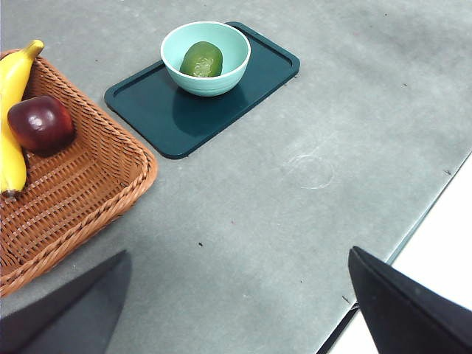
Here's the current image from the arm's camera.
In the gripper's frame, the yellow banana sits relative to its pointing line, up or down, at 0.055 m up.
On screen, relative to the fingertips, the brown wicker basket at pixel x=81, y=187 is higher.
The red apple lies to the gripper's left.
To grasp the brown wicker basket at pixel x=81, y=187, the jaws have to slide left.
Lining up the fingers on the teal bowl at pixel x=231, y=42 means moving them 0.015 m left and 0.084 m up.
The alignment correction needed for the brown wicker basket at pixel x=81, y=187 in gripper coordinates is 0.187 m left and 0.077 m down.
